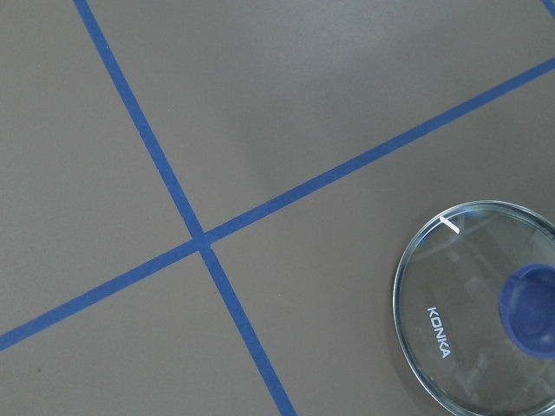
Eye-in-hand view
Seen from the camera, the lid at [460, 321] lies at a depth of 0.32 meters.
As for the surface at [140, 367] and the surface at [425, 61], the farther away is the surface at [425, 61].
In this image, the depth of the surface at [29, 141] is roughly 0.32 meters.
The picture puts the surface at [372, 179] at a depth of 0.34 meters.
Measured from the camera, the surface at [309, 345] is 0.31 meters away.
